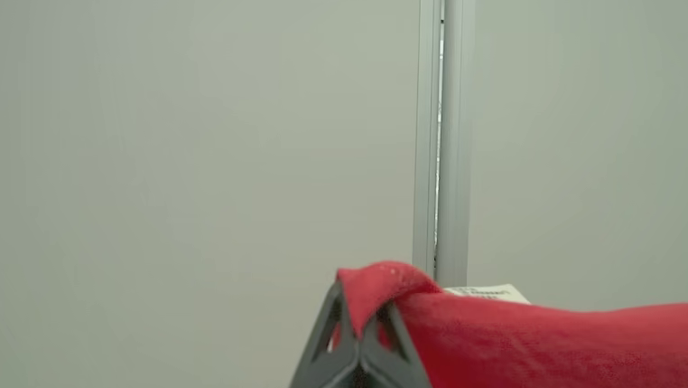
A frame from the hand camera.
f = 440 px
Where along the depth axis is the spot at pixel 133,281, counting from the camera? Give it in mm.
Somewhere near 474 mm.

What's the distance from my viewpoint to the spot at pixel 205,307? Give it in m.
Somewhere near 0.486 m.

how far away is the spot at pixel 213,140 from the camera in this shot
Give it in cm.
Somewhere near 51.6 cm.

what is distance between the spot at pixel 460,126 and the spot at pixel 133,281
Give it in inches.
approx 17.0 in

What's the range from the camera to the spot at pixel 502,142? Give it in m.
About 0.590 m.

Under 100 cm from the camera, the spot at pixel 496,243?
Yep.

